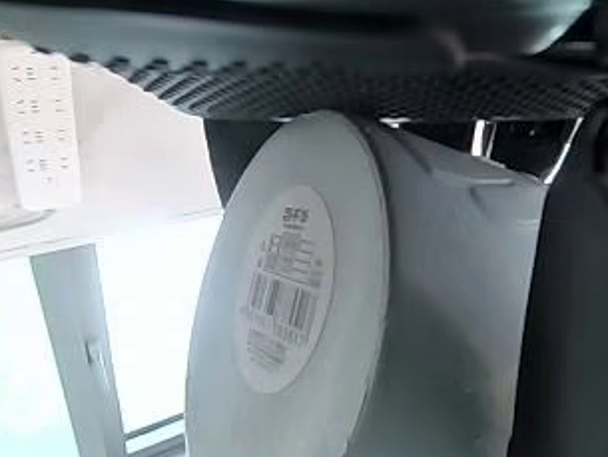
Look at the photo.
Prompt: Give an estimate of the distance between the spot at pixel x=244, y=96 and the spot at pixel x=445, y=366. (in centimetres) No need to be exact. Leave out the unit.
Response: 5

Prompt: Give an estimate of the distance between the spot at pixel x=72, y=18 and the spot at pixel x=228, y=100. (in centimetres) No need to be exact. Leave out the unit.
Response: 3

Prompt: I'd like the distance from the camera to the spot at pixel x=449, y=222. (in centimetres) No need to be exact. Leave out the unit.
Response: 7

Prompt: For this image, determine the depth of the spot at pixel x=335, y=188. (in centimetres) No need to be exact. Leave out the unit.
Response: 8

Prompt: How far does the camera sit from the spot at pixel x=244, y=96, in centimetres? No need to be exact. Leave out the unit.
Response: 8

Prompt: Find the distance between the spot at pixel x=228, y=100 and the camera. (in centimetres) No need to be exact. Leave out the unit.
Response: 9

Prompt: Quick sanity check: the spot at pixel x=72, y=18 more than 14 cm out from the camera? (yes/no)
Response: No.

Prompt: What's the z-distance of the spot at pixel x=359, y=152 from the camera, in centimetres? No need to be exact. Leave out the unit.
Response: 8

